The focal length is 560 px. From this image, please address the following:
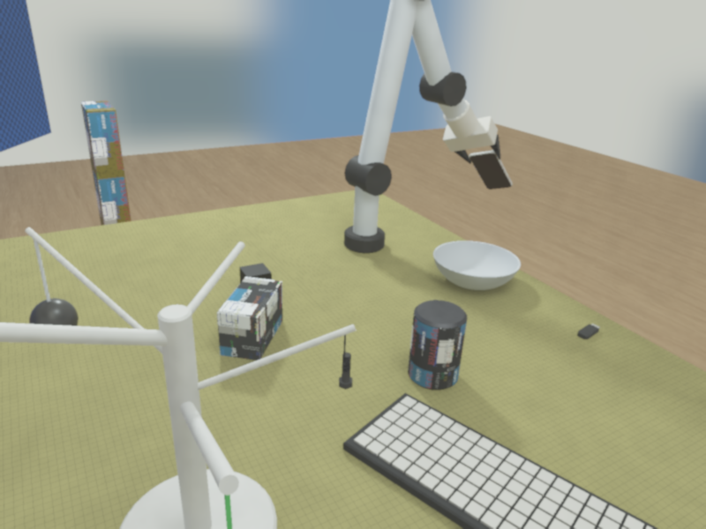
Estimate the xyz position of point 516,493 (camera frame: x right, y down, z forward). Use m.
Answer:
(0.179, 0.250, 0.609)

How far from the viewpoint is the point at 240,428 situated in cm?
70.5

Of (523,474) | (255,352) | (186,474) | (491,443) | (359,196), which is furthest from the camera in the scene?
(359,196)

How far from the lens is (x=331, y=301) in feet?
3.32

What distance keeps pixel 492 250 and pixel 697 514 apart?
61.9 centimetres

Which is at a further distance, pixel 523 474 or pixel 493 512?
pixel 523 474

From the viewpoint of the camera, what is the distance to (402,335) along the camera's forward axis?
3.008 ft

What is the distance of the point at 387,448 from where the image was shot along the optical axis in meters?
0.67

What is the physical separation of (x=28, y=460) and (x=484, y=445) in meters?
0.53

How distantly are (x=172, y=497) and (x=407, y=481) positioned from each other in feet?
0.83

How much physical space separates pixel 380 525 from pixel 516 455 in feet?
0.62

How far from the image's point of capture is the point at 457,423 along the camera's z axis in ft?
2.31

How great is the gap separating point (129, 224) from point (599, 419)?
1.06 metres

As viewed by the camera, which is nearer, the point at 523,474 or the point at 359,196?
the point at 523,474

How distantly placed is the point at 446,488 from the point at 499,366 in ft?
0.93

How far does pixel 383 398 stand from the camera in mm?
769

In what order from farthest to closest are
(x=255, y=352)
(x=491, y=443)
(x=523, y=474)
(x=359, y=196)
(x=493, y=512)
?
(x=359, y=196), (x=255, y=352), (x=491, y=443), (x=523, y=474), (x=493, y=512)

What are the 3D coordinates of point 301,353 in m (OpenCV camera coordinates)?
(-0.079, 0.138, 0.858)

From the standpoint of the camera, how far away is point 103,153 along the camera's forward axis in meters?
2.17

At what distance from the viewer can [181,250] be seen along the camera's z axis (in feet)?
3.87

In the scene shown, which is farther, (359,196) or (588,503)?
(359,196)

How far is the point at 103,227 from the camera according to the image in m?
1.28

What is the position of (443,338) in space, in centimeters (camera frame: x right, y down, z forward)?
(12.2, 9.9, 74.8)
